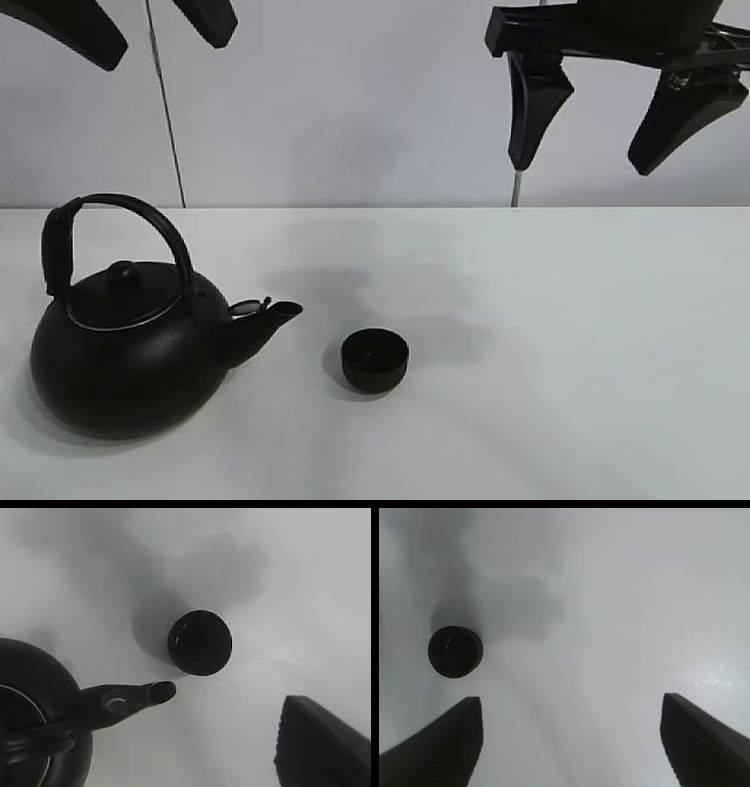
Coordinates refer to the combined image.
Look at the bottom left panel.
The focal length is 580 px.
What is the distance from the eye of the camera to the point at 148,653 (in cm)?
41.0

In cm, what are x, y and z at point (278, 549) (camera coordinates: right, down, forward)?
(7.3, -7.7, 45.9)

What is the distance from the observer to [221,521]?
0.450 metres

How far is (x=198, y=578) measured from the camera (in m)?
0.432

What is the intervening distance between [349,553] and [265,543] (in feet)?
0.237

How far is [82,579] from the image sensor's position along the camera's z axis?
0.403 m

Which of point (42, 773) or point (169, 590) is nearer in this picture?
point (42, 773)

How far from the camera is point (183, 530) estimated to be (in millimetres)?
438

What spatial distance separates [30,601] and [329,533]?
0.245m

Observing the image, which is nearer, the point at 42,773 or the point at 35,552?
the point at 42,773

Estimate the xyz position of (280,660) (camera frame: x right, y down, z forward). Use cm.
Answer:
(7.1, 1.0, 44.4)

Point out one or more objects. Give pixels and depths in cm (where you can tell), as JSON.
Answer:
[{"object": "kettle", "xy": [49, 688], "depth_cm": 30.6}, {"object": "teacup", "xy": [201, 641]}]

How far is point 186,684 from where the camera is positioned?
417mm

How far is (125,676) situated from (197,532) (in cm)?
12.6

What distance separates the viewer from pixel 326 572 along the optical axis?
46.7 centimetres

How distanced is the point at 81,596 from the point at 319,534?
20.1cm

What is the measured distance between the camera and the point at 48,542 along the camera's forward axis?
0.399m
